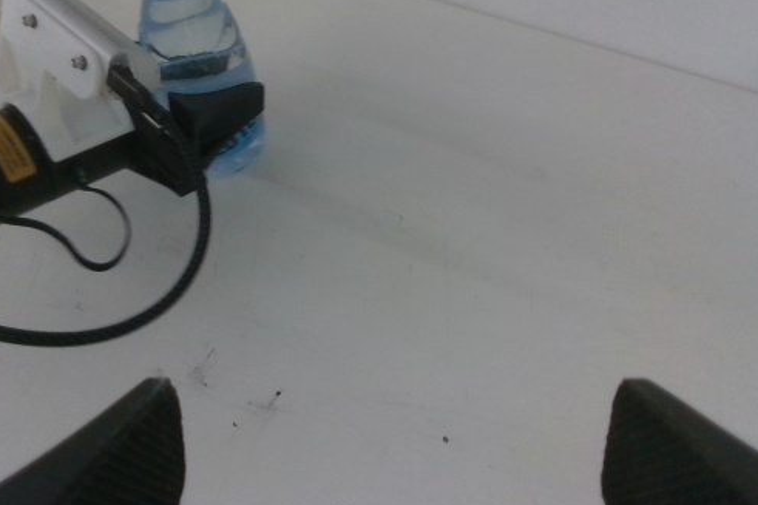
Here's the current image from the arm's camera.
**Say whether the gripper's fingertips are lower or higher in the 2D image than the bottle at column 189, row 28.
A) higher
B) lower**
B

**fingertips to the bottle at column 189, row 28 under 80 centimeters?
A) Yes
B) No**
A

